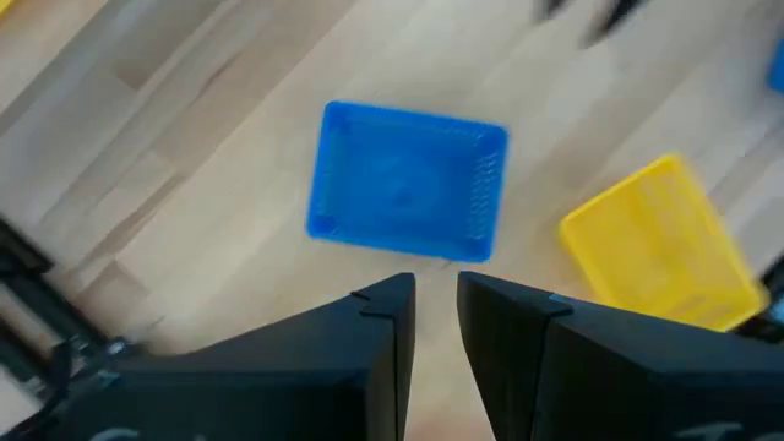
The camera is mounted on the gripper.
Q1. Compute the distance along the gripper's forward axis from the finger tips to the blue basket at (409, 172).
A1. Roughly 28.5 centimeters ahead of the tips.

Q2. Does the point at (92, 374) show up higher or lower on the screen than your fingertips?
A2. In the photo, the point at (92, 374) appears lower than the fingertips.

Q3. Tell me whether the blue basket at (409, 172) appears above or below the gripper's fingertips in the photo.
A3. In the photo, the blue basket at (409, 172) is above the gripper's fingertips.

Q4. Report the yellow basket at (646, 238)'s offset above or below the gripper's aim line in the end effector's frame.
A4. The gripper should go 9.3 centimeters down.

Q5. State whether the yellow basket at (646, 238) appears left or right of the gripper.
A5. Right, as far as I can tell.

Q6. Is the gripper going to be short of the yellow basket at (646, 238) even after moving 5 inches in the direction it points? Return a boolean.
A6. true

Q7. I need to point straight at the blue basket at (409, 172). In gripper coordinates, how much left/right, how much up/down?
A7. It's 0.3 centimeters right and 2.9 centimeters down in the gripper's frame.

